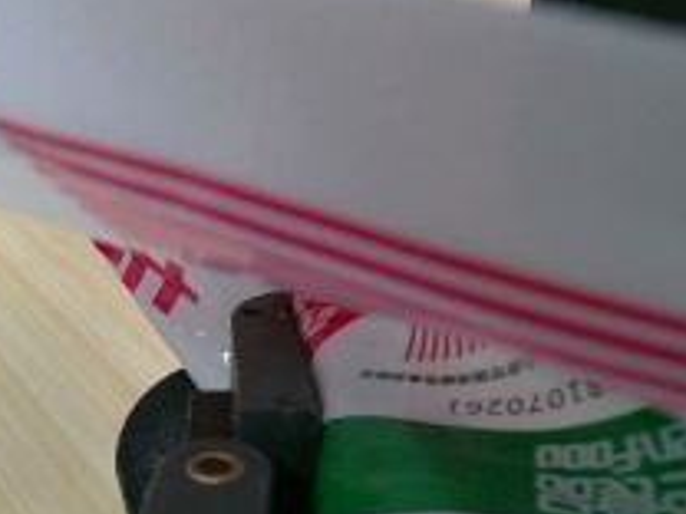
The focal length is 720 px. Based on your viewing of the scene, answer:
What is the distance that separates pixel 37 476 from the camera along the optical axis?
8.44 inches

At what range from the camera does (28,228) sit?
0.982ft

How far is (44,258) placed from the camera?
0.937ft

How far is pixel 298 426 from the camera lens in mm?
79

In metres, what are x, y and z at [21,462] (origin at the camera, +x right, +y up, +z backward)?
(-0.105, -0.068, -0.218)

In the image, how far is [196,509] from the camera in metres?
0.062

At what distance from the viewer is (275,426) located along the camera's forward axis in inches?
3.08

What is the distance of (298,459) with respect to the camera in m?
0.079

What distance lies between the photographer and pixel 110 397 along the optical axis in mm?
232

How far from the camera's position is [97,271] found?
0.903 feet
